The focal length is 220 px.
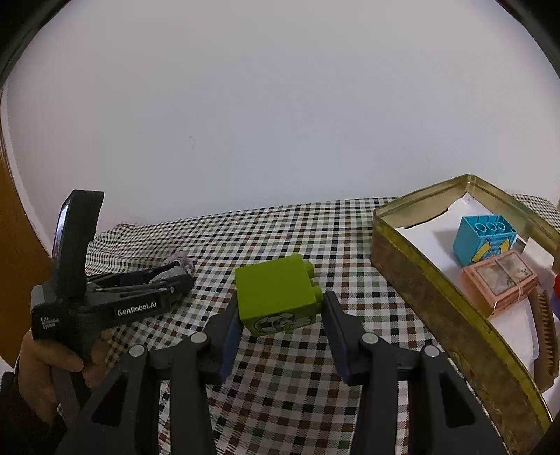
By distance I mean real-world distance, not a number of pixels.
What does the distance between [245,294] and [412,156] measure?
0.928ft

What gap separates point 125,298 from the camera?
0.421 feet

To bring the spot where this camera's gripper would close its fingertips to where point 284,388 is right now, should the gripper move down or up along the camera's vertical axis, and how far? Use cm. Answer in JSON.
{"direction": "down", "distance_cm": 6.3}

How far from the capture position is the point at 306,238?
24.5 cm

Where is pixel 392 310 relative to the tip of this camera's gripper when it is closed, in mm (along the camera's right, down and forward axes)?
(86, 19, 20)

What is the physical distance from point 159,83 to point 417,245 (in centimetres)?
41.7

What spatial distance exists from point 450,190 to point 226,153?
31.1 centimetres

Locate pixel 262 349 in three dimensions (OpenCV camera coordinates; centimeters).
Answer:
(-1.5, 8.3, 14.9)

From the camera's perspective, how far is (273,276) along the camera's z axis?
0.356 feet

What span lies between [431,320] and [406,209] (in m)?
0.113

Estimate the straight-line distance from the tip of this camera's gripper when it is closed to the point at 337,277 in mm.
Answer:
78

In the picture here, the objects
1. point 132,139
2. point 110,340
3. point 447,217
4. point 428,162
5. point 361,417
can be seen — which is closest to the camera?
point 361,417

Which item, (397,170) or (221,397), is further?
(397,170)

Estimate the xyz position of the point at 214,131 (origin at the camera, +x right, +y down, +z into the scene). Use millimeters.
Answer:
(-100, -160, 276)

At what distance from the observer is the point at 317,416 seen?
0.328ft

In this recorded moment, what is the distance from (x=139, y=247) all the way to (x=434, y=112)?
0.507 metres

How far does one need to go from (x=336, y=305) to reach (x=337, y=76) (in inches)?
10.14

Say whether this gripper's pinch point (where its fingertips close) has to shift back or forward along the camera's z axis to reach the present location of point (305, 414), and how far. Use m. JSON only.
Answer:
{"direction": "back", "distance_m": 0.026}

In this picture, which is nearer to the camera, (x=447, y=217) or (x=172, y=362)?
(x=172, y=362)

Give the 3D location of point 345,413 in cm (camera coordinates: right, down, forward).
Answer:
(3.9, 10.7, 9.7)

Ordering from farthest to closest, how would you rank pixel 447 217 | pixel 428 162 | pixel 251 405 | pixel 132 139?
pixel 132 139
pixel 428 162
pixel 447 217
pixel 251 405

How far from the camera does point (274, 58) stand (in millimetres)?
199

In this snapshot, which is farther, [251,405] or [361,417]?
[251,405]

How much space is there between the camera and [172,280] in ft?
0.645

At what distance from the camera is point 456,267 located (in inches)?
5.99

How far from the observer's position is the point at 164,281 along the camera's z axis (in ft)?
0.621

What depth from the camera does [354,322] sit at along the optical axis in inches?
3.44
